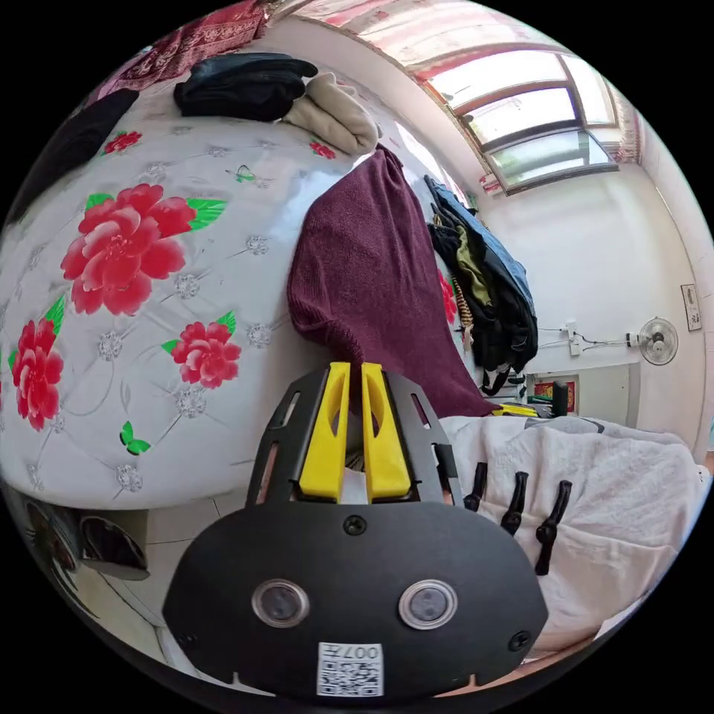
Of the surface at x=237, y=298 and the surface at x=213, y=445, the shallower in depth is the surface at x=213, y=445.
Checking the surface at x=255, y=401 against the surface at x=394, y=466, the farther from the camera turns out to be the surface at x=255, y=401.
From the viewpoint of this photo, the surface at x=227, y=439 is 0.180 m away.
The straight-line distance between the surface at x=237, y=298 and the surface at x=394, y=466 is 0.233 m.
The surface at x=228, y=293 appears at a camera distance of 0.200 m.
